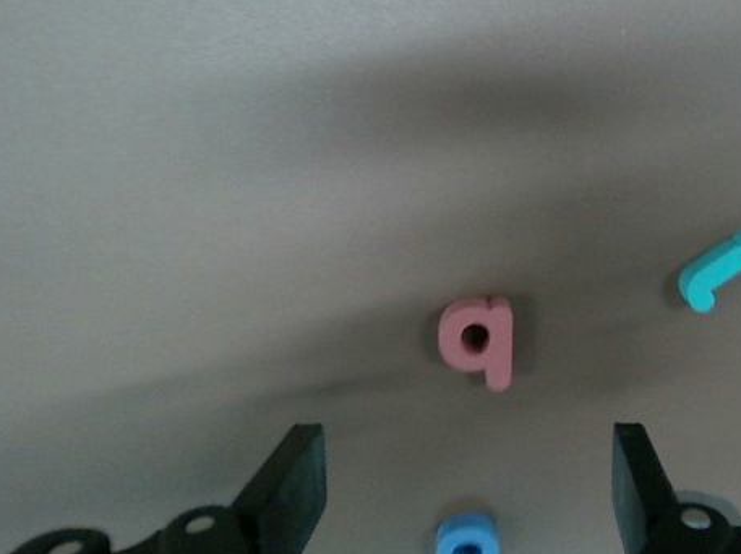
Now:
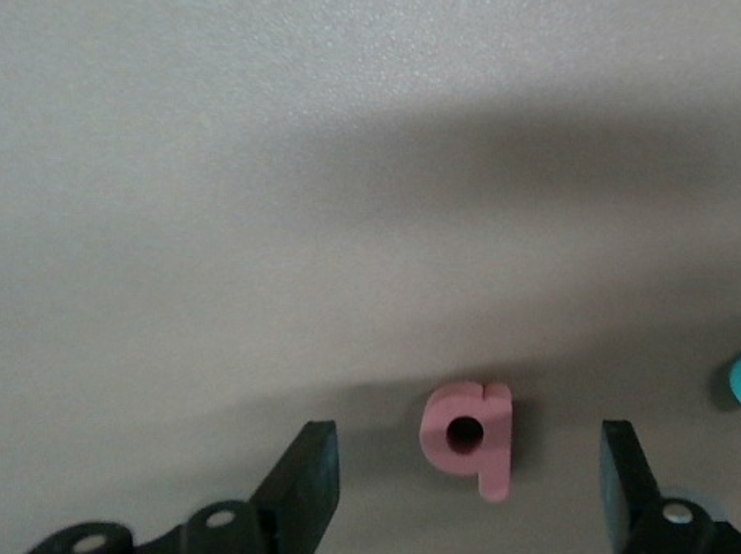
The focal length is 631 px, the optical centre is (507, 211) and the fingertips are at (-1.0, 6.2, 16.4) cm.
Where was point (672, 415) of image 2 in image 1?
[635, 313]
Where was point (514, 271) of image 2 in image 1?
[501, 197]
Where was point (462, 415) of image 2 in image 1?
[471, 323]
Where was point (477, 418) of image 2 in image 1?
[484, 325]
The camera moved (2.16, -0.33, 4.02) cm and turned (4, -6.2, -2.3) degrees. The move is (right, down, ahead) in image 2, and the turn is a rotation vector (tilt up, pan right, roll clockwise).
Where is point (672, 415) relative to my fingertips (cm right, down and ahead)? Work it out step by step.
Match in image 1: (635, 313)
Lens distortion: small
With the camera's turn undone = (635, 313) rotated by (-4, 6.2, 2.3) degrees = (705, 369)
Shift in y = 369 - 415 = -46 px
Pixels from centre = 369 - 211 = 158 px
Depth = (focal length * move down - pixels from centre * move ahead) / shift = (631 * (-0.33) - 158 * 4.02) / (-46) = (-208.23 - 635.16) / (-46) = -843.39 / (-46) = 18.3 cm
Right of the camera = (x - centre x) * depth / focal length = (672 - 507) * 18.3 / 631 = 4.8 cm
Down from the camera = (y - centre y) * depth / focal length = (415 - 211) * 18.3 / 631 = 5.9 cm
Offset = (right, down, depth) - fingertips = (4.8, 5.9, 18.3) - (-1.0, 6.2, 16.4) = (5.8, -0.3, 1.9) cm
Between the fingers? no
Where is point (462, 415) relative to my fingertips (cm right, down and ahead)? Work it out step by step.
Match in image 1: (471, 323)
Lens distortion: small
With the camera's turn undone = (471, 323) rotated by (-4, 6.2, 2.3) degrees = (534, 369)
Shift in x = 534 - 462 = 72 px
Pixels from centre = 534 - 507 = 27 px
Depth = (focal length * move right - pixels from centre * move ahead) / shift = (631 * 2.16 - 27 * 4.02) / 72 = (1362.96 - 108.54) / 72 = 1254.42 / 72 = 17.4 cm
Right of the camera = (x - centre x) * depth / focal length = (462 - 507) * 17.4 / 631 = -1.2 cm
Down from the camera = (y - centre y) * depth / focal length = (415 - 211) * 17.4 / 631 = 5.6 cm
Offset = (right, down, depth) - fingertips = (-1.2, 5.6, 17.4) - (-1.0, 6.2, 16.4) = (-0.2, -0.6, 1.0) cm
Between the fingers? maybe
